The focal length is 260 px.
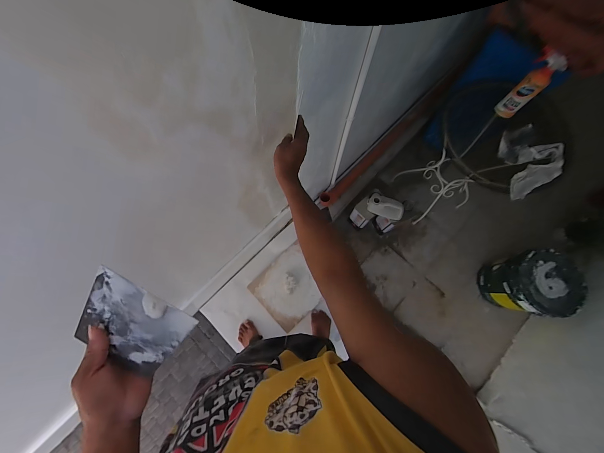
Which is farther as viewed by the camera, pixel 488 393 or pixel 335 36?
pixel 488 393

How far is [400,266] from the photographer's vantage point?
1.537m

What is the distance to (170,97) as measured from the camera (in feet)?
1.207

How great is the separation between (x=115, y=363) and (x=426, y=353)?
1.255 feet

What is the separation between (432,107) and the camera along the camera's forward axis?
1578 millimetres

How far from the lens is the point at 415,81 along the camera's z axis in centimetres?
134.1

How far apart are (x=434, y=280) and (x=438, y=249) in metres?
0.176

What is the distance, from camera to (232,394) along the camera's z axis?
35.5 cm

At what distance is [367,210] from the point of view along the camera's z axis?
1.365 m

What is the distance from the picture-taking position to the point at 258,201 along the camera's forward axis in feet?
2.954

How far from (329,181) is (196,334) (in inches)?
41.60

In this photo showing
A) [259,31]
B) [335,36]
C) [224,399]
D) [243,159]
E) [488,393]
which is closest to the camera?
[224,399]

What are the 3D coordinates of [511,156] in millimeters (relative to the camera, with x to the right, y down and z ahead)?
(800, -268, 1002)

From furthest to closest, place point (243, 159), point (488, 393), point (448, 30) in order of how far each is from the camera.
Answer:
point (488, 393)
point (448, 30)
point (243, 159)

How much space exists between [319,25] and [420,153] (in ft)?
4.313

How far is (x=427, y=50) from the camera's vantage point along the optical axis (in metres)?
1.112

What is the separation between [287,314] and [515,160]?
1.196 meters

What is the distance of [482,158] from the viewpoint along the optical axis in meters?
1.171

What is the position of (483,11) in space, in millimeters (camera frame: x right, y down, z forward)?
(765, -907, 1109)

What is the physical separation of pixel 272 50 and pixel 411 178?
149.7 centimetres

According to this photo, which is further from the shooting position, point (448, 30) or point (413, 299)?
point (413, 299)

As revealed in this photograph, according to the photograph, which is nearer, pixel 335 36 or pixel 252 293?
pixel 335 36

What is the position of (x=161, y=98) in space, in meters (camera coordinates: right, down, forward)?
(-0.193, -0.175, 0.361)
